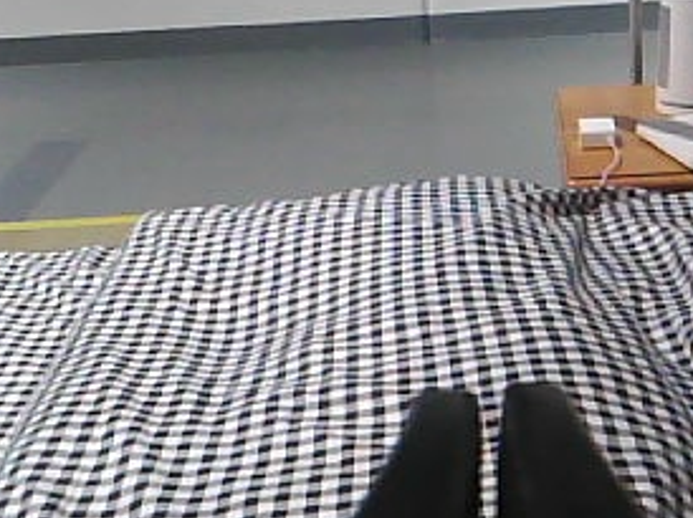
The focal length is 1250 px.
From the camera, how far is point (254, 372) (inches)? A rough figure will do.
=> ~43 inches.
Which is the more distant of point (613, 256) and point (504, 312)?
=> Point (613, 256).
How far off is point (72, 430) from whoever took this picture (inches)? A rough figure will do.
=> ~40 inches.
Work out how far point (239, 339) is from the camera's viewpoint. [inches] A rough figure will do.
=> ~45 inches.
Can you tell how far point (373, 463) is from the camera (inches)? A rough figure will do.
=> ~35 inches.
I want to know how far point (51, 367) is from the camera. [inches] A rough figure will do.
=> ~47 inches.
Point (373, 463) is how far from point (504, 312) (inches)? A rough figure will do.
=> ~7 inches.
